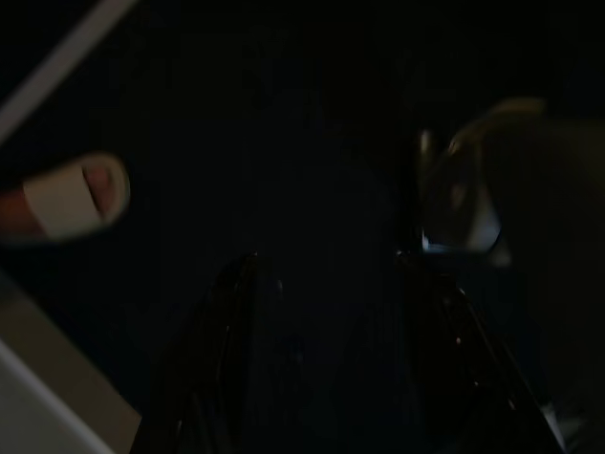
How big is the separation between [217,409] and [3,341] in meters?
0.529

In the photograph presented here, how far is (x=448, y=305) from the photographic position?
0.077 m

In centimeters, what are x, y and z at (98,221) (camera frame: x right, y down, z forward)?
(-25.6, -0.7, 47.9)

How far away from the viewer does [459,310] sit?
0.250 feet

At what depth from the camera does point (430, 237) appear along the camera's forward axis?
13.13 inches

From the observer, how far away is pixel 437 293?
8.0 centimetres

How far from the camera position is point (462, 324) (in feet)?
0.240

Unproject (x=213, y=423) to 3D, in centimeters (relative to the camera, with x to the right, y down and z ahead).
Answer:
(-1.5, 3.4, 6.6)

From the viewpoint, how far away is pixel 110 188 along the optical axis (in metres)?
0.479

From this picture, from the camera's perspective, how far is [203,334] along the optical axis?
0.071m

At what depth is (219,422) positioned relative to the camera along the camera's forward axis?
2.64 inches

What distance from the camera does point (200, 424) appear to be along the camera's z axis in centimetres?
6.2

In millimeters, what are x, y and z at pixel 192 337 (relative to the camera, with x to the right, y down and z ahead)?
(-20, 21, 71)
